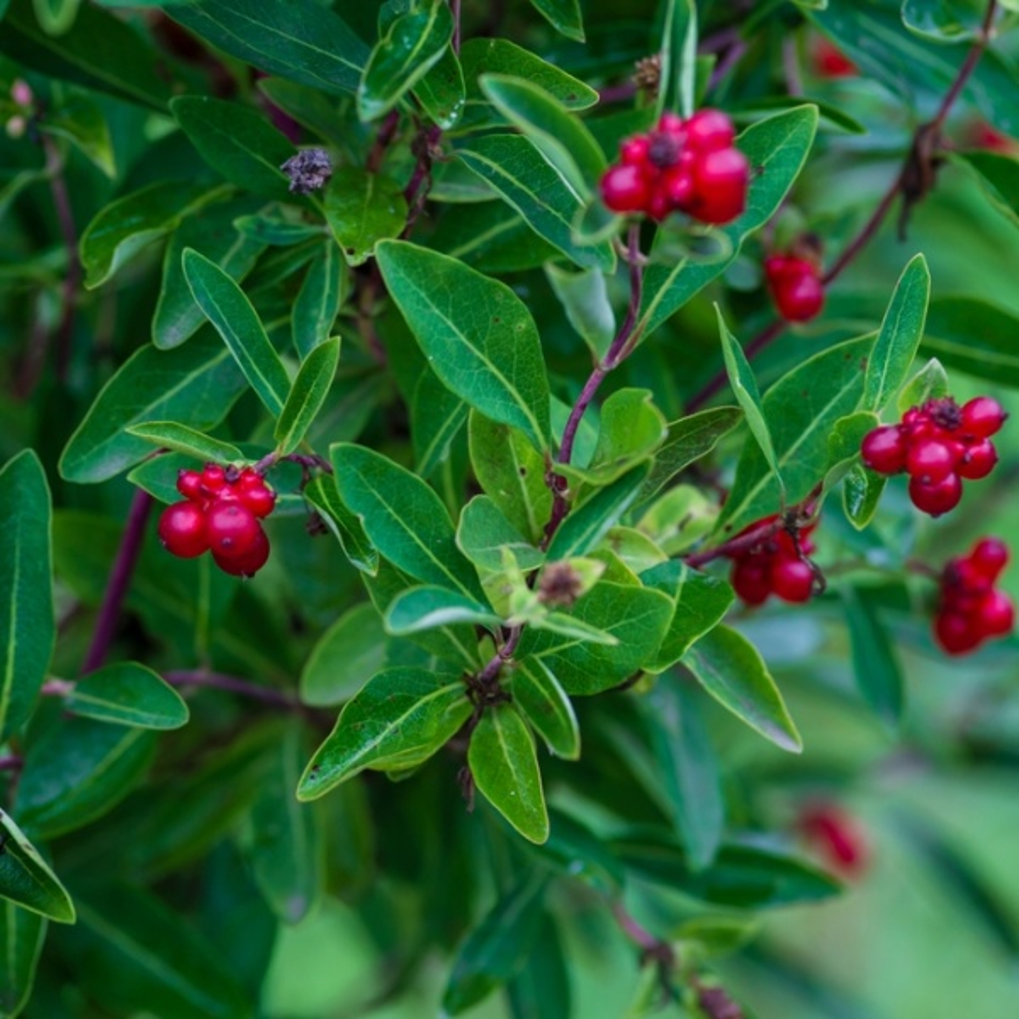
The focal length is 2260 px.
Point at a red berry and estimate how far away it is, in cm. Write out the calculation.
Location: (720, 185)
Opposite edges: (709, 221), (731, 148)
Size in the image = √((731 − 709)² + (221 − 148)²) = 76 px
True size ≈ 1.1 cm
Distance from the camera = focal length × true size ÷ size in the image = 2260 × 1.1 ÷ 76 = 32.7 cm
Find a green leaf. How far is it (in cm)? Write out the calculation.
Location: (763, 201)
Opposite edges: (641, 335), (816, 107)
Size in the image = √((816 − 641)² + (335 − 107)²) = 287 px
True size ≈ 4.8 cm
Distance from the camera = focal length × true size ÷ size in the image = 2260 × 4.8 ÷ 287 = 37.8 cm
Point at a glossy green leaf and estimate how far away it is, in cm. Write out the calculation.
Location: (472, 335)
Opposite edges: (393, 242), (551, 430)
Size in the image = √((551 − 393)² + (430 − 242)²) = 246 px
True size ≈ 4.0 cm
Distance from the camera = focal length × true size ÷ size in the image = 2260 × 4.0 ÷ 246 = 36.7 cm
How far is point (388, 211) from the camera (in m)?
0.390
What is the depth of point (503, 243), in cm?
41.6
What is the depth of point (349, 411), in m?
0.447
